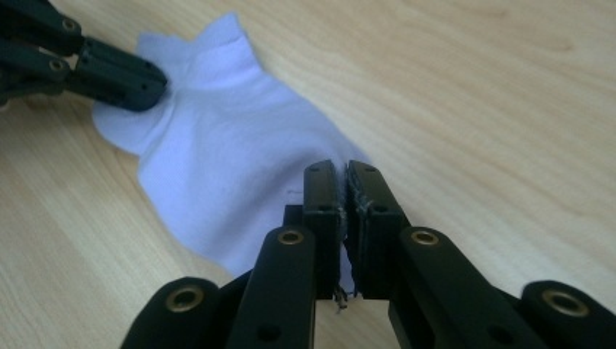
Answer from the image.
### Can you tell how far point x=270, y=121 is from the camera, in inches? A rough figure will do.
It's about 6 inches away.

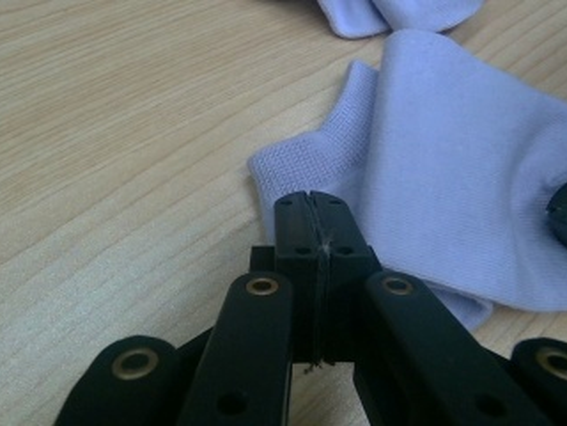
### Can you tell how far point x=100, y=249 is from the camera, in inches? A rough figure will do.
It's about 4 inches away.

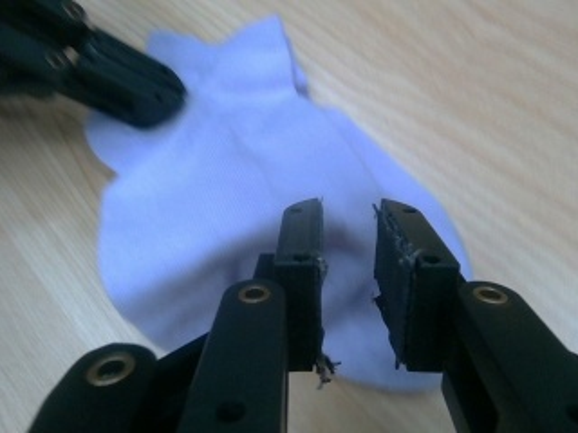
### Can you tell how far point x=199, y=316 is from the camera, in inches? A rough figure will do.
It's about 5 inches away.

